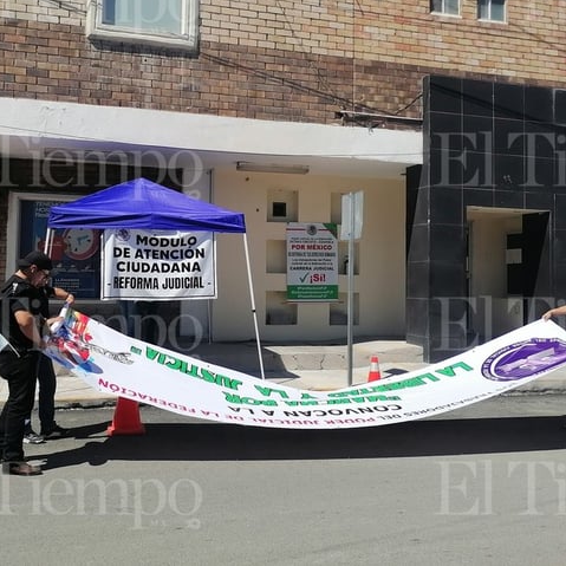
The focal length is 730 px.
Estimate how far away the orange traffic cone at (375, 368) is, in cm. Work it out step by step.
Endpoints: (376, 355), (373, 381)
Physical size ≈ 33.7 cm
Apparent size = √((376 − 373)² + (381 − 355)²) = 26 px
Distance = focal length × physical size ÷ apparent size = 730 × 33.7 ÷ 26 = 946.2 cm
